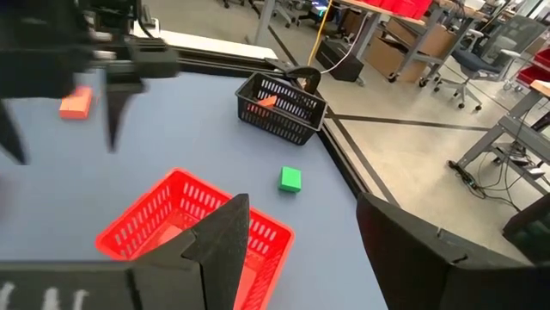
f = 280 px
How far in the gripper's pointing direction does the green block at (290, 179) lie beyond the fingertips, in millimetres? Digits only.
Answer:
266
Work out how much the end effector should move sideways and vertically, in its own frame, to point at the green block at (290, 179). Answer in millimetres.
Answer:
right by 11; down by 115
